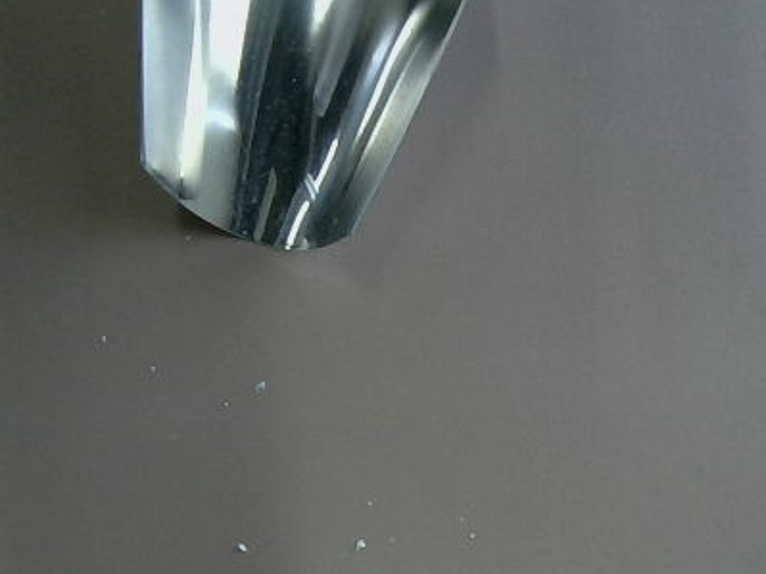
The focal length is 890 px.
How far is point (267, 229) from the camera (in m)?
0.285
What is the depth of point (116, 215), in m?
0.291
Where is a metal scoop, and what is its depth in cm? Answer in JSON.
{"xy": [302, 10], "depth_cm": 26.9}
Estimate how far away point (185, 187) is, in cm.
27.4
